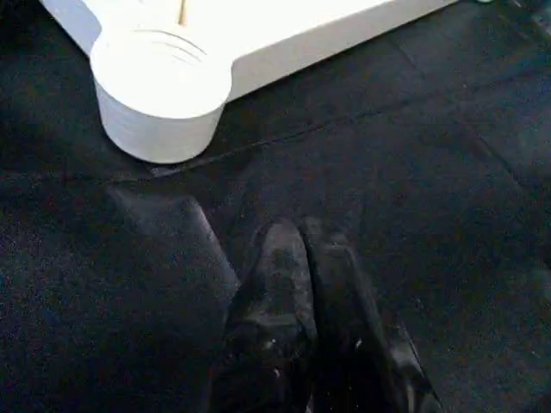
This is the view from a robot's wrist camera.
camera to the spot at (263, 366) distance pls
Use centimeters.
6.8 cm.
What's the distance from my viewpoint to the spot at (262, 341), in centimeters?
7.1 cm.
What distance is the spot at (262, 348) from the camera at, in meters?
0.070 m.
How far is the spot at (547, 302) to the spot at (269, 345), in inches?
9.6 in.
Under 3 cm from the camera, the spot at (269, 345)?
No.
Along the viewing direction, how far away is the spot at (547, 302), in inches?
8.9 in.
